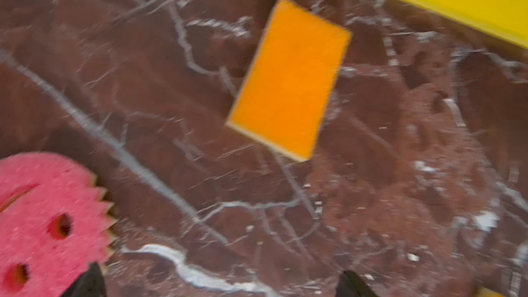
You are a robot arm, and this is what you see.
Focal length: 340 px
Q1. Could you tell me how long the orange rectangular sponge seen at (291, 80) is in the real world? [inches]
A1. A ruler laid along the orange rectangular sponge seen at (291, 80) would read about 4.5 inches.

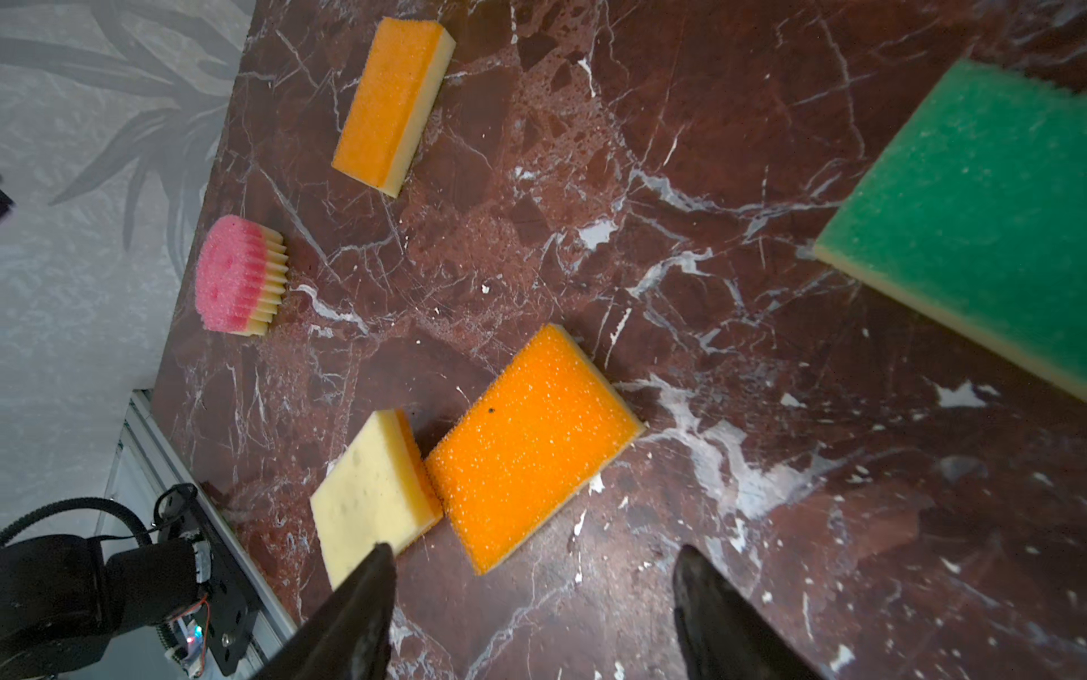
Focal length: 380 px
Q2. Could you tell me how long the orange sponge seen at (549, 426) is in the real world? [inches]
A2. A ruler laid along the orange sponge seen at (549, 426) would read about 4.5 inches.

